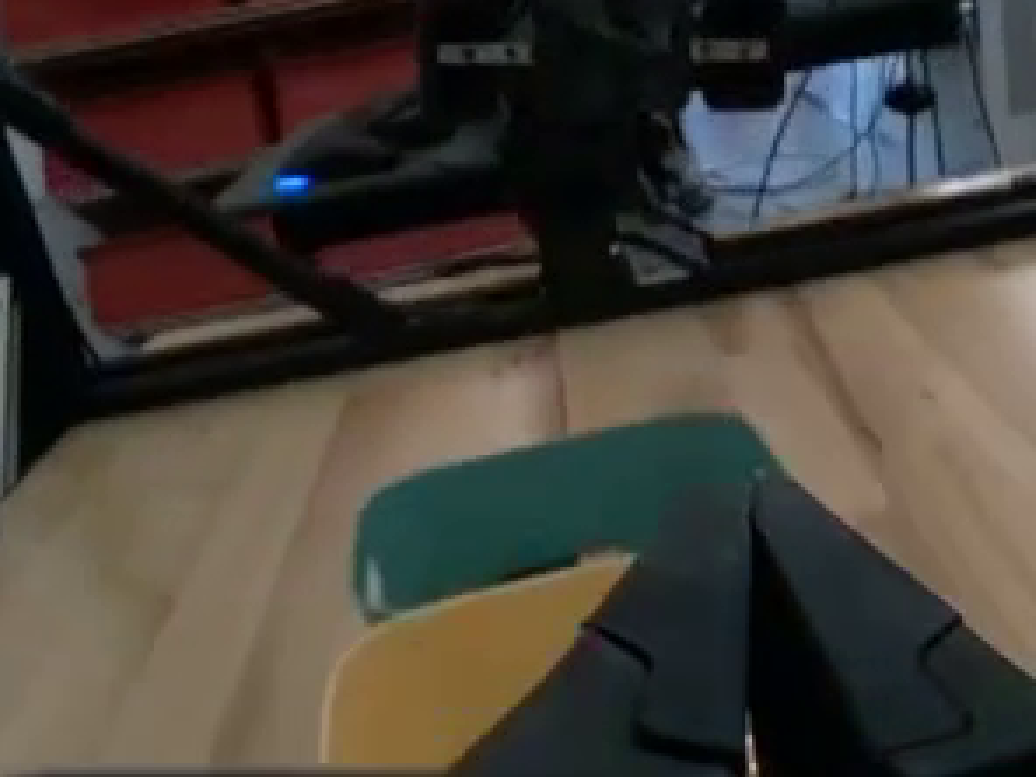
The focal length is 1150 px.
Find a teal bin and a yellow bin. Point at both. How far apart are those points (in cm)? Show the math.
Teal bin: at (498, 519), depth ≈ 45.6 cm
Yellow bin: at (442, 666), depth ≈ 35.4 cm
Gap in the image plane ≈ 3.0 cm
Depth gap = 45.6 - 35.4 = 10.2 cm
Straight-line distance = √(gap in the image plane² + depth gap²) = √(3.0² + 10.2²) = 10.6 cm
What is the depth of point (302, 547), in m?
0.54
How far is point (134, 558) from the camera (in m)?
0.56
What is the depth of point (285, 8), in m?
2.44
